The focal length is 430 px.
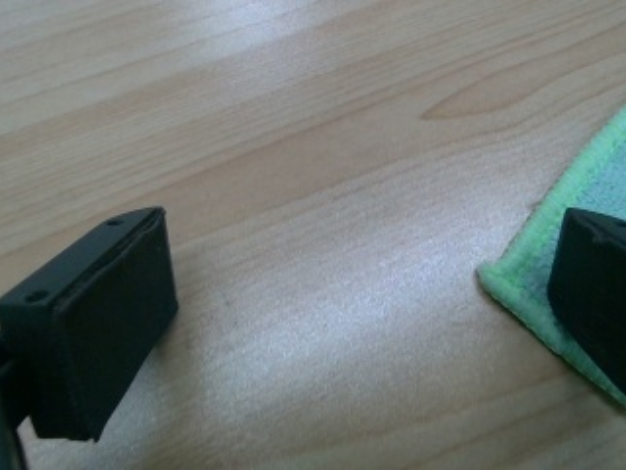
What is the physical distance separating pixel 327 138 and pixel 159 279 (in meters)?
0.059

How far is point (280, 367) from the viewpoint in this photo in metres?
0.092

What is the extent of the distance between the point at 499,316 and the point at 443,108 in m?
0.061

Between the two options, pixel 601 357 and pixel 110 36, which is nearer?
pixel 601 357

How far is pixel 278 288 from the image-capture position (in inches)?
3.93

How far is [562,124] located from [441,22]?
0.051 metres

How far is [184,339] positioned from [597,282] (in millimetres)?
84

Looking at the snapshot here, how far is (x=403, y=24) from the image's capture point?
0.444 ft

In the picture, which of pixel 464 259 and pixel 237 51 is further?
pixel 237 51

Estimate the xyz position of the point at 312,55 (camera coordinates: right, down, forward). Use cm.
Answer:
(0.0, -5.5, 13.0)

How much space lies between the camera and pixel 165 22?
137 mm

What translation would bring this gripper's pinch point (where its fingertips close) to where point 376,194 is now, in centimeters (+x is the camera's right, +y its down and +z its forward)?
(0.1, -1.2, -0.2)

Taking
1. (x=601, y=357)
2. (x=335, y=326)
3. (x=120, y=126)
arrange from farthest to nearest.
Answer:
(x=120, y=126), (x=335, y=326), (x=601, y=357)

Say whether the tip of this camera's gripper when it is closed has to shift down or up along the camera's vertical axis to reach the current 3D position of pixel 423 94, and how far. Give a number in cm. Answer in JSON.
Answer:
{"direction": "up", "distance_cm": 4.3}

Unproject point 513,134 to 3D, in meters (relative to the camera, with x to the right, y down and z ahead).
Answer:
(0.056, -0.028, 0.116)

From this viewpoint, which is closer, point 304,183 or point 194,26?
point 304,183

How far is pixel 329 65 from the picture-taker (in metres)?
0.128

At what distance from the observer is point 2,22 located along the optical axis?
139 millimetres

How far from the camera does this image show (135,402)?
9.0 centimetres

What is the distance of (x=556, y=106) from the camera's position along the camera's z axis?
0.393ft

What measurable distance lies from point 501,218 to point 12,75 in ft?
0.477

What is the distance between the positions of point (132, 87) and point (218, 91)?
0.083 ft

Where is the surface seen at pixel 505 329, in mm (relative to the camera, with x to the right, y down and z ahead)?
(44, 22, 94)

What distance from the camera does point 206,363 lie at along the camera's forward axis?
0.306 feet

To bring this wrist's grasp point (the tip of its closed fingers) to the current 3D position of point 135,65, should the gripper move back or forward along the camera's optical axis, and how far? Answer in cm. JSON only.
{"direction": "forward", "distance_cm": 1.9}

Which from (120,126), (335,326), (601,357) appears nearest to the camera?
(601,357)

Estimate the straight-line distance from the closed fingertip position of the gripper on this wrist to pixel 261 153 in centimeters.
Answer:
3.8
